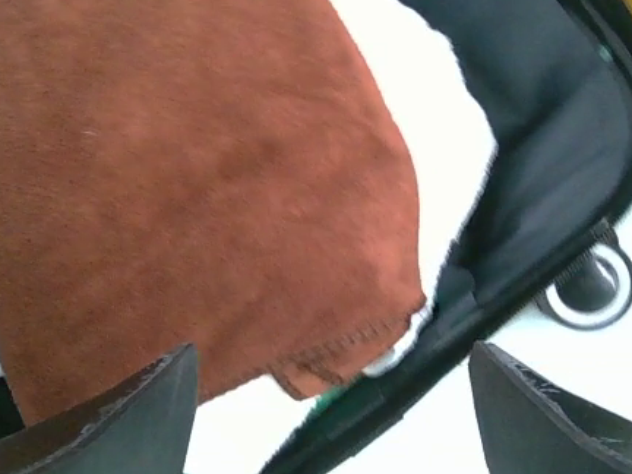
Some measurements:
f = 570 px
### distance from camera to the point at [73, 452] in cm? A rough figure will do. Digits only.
8

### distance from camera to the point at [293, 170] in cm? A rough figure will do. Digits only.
21

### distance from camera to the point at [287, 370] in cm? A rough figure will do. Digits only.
22

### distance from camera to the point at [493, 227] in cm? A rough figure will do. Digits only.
32

